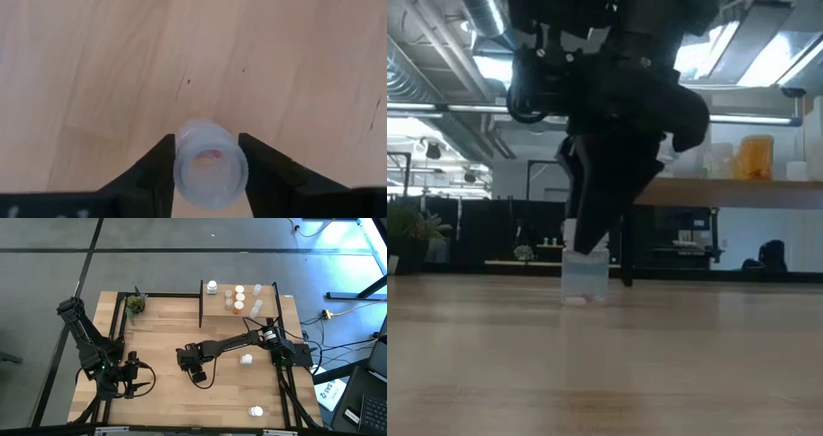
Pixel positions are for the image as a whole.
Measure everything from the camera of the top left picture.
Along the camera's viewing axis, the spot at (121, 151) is 14.7 centimetres out.
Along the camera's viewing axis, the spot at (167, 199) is 7.7 centimetres out.
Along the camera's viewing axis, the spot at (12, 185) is 14.5 centimetres out.
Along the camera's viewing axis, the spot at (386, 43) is 15.2 centimetres out.
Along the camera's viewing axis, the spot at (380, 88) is 15.4 centimetres out.
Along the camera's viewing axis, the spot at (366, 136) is 15.7 centimetres out.
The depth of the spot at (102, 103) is 14.4 centimetres.
